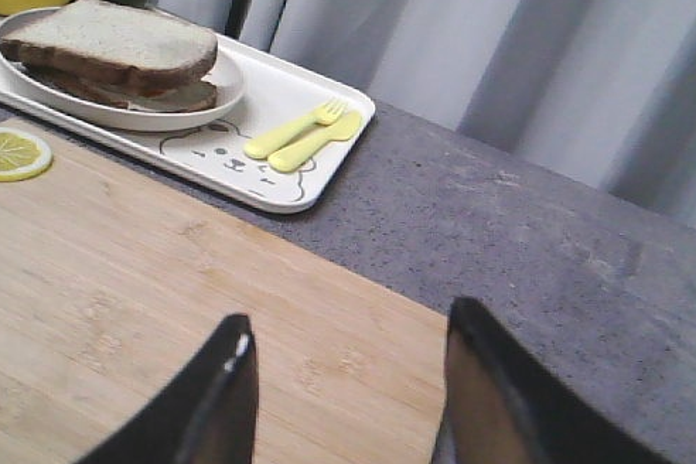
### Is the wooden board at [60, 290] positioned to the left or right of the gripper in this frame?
My answer: left.

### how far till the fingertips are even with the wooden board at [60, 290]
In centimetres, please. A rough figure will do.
I'd say 20 centimetres.

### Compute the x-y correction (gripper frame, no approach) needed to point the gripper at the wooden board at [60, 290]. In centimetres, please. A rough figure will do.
It's 14 centimetres left and 11 centimetres down.

